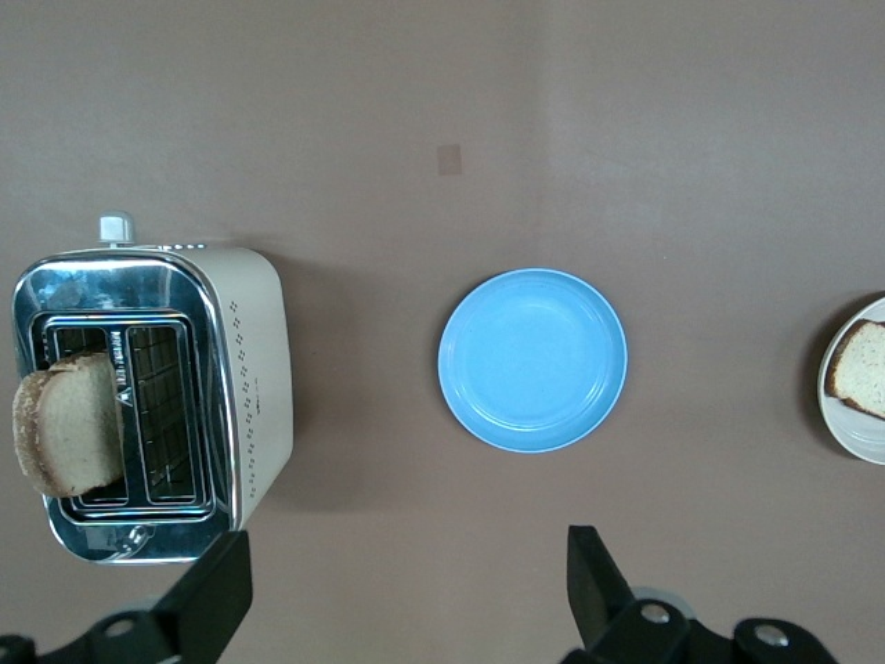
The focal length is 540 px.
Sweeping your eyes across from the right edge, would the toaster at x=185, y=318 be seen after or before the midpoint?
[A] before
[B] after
[B]
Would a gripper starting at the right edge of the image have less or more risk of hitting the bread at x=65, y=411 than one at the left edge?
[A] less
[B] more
[A]
